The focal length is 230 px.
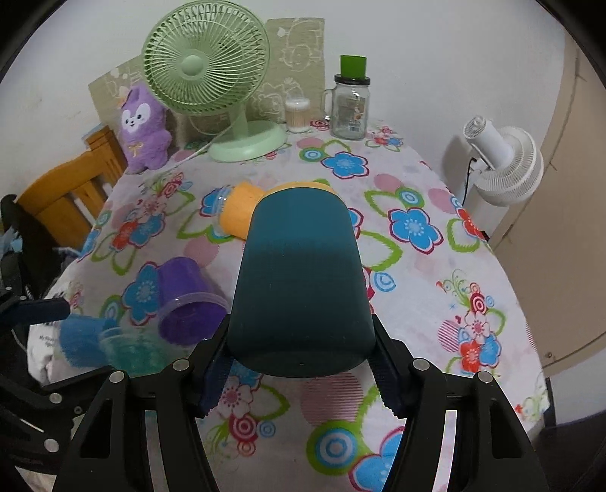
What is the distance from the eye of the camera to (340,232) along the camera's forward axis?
0.381ft

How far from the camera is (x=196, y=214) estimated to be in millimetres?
329

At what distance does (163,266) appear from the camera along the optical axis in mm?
212

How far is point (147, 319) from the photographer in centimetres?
23.0

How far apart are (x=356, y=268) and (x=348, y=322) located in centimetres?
3.0

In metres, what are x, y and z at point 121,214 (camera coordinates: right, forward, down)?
(-0.352, 0.351, -0.087)

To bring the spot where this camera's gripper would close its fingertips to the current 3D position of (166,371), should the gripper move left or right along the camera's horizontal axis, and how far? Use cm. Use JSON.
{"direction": "left", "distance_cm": 5.0}

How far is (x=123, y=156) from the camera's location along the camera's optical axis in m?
0.46

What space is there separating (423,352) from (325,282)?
0.17m

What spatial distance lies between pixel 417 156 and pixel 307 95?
297 millimetres

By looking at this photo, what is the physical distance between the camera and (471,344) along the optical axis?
0.19 m

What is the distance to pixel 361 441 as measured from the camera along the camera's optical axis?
0.15m

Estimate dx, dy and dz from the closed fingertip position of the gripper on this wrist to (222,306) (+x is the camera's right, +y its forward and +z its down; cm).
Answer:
(-7.1, 6.6, 0.5)

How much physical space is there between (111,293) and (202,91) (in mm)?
327

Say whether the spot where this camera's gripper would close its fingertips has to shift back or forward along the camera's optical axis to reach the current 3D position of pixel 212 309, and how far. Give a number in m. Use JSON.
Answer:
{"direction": "forward", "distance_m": 0.075}

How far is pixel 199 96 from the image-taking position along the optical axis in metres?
0.27

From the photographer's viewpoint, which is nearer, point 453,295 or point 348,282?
point 348,282

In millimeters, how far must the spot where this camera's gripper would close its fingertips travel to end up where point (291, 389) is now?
101

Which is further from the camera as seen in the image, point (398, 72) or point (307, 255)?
point (398, 72)

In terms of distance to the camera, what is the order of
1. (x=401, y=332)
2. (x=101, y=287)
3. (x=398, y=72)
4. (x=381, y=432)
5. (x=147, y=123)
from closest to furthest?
(x=381, y=432) → (x=401, y=332) → (x=101, y=287) → (x=147, y=123) → (x=398, y=72)

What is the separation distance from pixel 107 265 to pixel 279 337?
366 millimetres

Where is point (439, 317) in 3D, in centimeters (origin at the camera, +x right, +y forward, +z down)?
(15.0, 21.6, 6.4)

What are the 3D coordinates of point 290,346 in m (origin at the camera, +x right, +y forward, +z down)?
(-0.004, 0.082, 0.033)

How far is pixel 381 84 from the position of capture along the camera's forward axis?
0.45 m

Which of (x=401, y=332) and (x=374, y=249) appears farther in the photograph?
(x=374, y=249)

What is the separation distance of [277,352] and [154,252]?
29.3 centimetres

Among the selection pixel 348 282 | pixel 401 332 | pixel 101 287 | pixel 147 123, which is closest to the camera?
pixel 348 282
